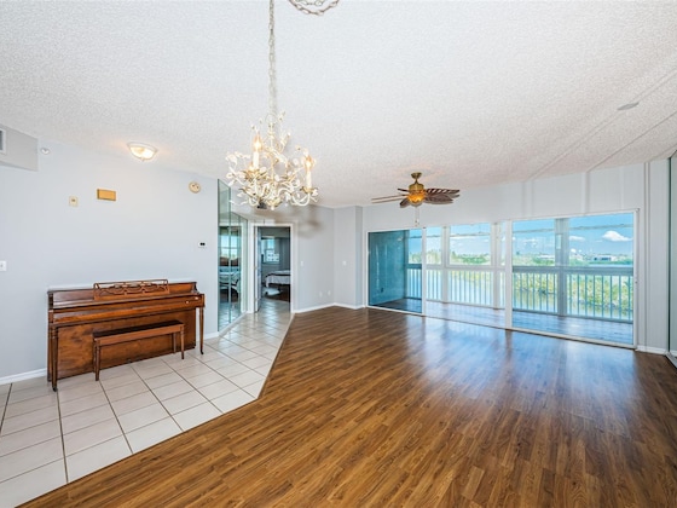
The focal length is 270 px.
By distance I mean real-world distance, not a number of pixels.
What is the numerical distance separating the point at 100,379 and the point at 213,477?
2.21m

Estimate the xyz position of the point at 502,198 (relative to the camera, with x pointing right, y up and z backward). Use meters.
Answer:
(3.01, 1.02, -5.08)

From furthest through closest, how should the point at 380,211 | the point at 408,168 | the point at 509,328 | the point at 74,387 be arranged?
the point at 380,211 → the point at 509,328 → the point at 408,168 → the point at 74,387

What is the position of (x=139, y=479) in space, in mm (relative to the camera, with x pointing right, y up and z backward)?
(-1227, -1386, -1653)

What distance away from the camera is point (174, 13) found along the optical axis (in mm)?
1434

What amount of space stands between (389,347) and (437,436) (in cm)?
197

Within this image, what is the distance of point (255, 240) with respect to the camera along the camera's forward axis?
20.3 feet

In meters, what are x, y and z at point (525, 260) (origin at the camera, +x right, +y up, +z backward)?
(3.73, -0.13, -5.52)

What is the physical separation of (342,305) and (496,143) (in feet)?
17.0

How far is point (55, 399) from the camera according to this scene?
2527 millimetres

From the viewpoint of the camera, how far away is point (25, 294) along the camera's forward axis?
115 inches

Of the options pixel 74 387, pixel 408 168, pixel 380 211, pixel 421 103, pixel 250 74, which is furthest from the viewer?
pixel 380 211

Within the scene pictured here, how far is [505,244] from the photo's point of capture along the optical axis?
507 centimetres

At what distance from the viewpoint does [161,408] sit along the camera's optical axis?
2.41 m

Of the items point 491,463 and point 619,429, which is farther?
point 619,429

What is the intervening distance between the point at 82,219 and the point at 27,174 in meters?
0.63

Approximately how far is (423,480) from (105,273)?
4.06 m

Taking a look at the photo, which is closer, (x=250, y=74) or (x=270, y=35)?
(x=270, y=35)

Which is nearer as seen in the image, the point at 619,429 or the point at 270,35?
the point at 270,35

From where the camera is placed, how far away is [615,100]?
7.55 ft

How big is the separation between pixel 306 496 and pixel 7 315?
11.9 feet

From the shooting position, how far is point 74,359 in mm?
2969

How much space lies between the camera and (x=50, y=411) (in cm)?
233
